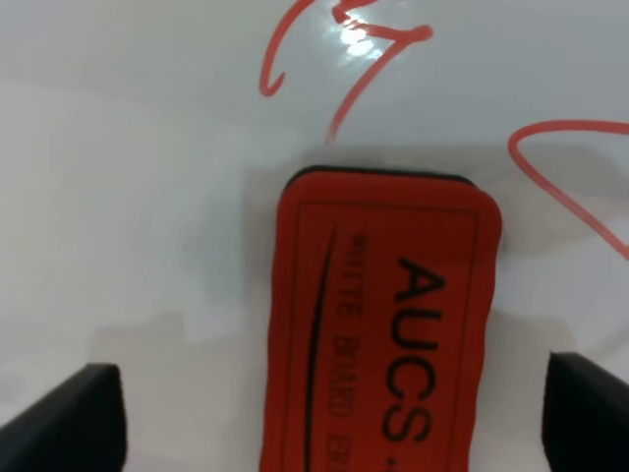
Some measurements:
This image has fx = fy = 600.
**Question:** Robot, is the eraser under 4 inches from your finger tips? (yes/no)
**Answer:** yes

